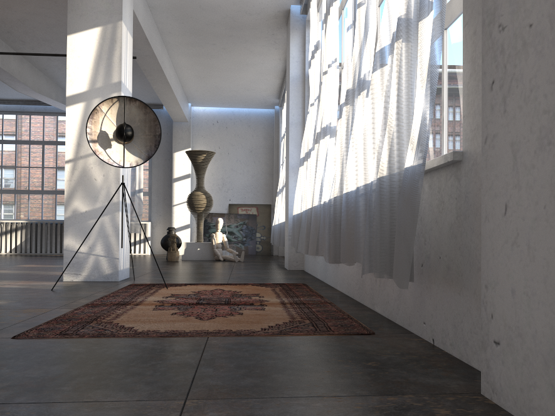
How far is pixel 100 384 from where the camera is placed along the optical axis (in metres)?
1.88

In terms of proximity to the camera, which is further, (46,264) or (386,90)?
(46,264)

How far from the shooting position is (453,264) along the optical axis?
92.4 inches

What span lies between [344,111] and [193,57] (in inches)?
296

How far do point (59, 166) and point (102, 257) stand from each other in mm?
9701

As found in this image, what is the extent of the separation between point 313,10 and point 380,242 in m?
5.20

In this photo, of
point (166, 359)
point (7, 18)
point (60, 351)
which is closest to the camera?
point (166, 359)

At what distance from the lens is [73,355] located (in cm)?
234

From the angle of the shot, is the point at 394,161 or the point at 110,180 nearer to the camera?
the point at 394,161

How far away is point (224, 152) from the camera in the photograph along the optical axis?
49.9 ft

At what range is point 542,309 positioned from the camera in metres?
1.39

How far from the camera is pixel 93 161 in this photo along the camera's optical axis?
244 inches

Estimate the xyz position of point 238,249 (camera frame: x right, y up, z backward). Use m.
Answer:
(-1.03, -1.09, -14.78)

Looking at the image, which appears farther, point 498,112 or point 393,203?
point 393,203

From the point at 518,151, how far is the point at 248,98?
42.3 feet

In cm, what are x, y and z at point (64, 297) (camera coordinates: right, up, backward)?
(-170, -72, -450)

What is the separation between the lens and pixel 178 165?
48.4 ft

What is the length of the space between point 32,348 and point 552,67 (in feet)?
7.56

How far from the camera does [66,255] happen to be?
6.13m

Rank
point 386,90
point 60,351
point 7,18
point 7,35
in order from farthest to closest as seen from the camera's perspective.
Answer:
1. point 7,35
2. point 7,18
3. point 386,90
4. point 60,351

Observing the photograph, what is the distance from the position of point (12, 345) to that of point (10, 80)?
9.85 metres

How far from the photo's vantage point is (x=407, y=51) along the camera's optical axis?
106 inches

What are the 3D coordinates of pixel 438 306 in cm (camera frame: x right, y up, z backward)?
(74, -45, -251)
